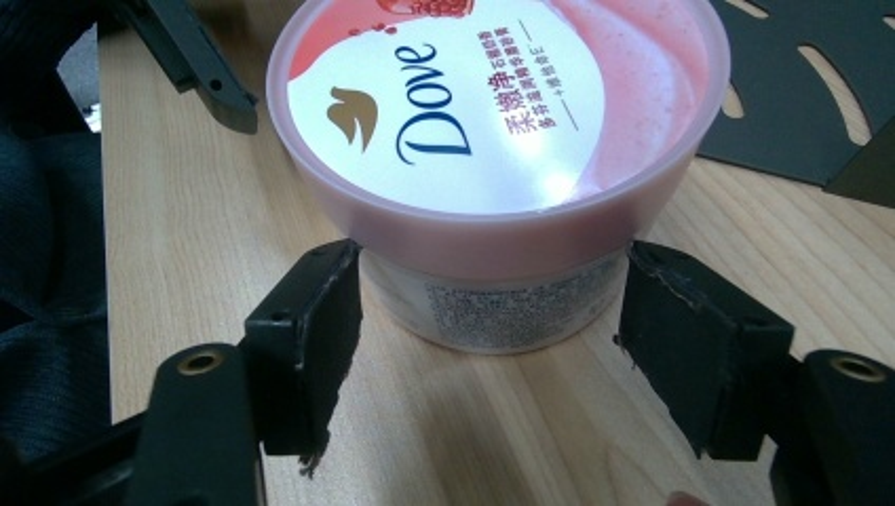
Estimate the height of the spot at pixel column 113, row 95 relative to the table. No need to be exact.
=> Approx. 0 inches
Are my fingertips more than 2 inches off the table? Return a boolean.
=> False
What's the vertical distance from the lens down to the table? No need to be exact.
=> Approx. 5 inches
